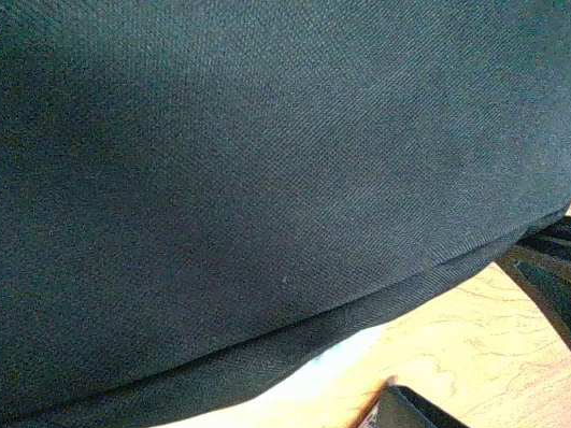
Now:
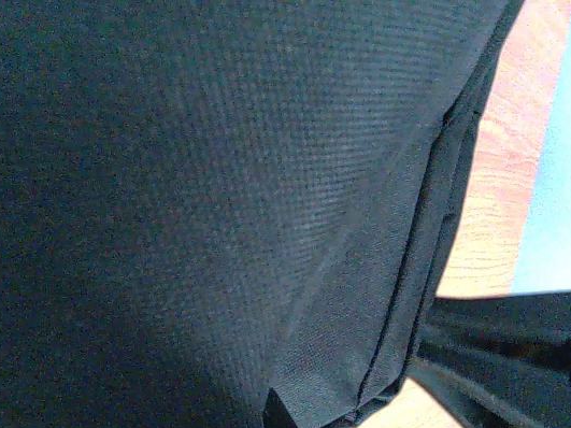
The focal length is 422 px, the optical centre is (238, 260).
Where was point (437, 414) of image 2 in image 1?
[531, 423]
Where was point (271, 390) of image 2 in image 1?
on the gripper
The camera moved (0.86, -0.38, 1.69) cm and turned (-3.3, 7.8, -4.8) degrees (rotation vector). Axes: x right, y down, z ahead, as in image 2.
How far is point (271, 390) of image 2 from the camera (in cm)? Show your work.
Same point in image 1: it moves with the camera, so can't triangulate
Depth by eye ≈ 8.8 cm
